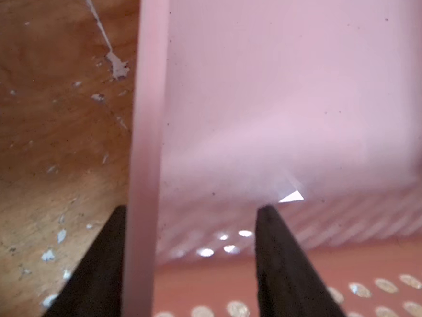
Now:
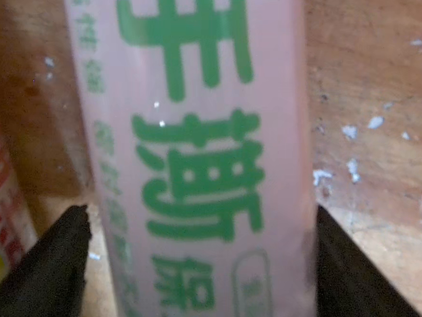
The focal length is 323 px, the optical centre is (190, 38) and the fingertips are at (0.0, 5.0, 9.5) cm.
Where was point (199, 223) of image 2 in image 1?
out of view
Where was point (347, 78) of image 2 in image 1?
[19, 225]
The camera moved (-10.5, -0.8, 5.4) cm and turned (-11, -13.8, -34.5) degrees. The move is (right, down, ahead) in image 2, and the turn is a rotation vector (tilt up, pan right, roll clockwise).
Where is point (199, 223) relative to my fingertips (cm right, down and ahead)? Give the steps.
Match in image 1: out of view, so can't triangulate
Estimated depth ≈ 5.3 cm
Right of the camera ≈ 0.2 cm
Down from the camera ≈ 2.9 cm
Offset = (right, down, depth) - fingertips = (0.2, 2.9, 5.3) - (0.0, 5.0, 9.5) = (0.2, -2.1, -4.2) cm
Between the fingers? no
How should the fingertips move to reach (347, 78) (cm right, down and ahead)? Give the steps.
Match in image 1: (19, 225)
Lens distortion: small
With the camera's turn undone = (19, 225) rotated by (11, 13.8, 34.5) degrees = (67, 52)
Disparity in x = 67 - 347 = -280 px
Pixels from centre = 67 - 190 = -123 px
Depth = (focal length × move right - pixels from centre × move ahead) / disparity = (323 × (-10.5) - (-123) × 5.4) / (-280) = (-3391.5 - (-664.2)) / (-280) = -2727.3 / (-280) = 9.7 cm
Right of the camera = (x - centre x) × depth / focal length = (347 - 190) × 9.7 / 323 = 4.7 cm
Down from the camera = (y - centre y) × depth / focal length = (78 - 38) × 9.7 / 323 = 1.2 cm
Offset = (right, down, depth) - fingertips = (4.7, 1.2, 9.7) - (0.0, 5.0, 9.5) = (4.7, -3.8, 0.2) cm
Between the fingers? no
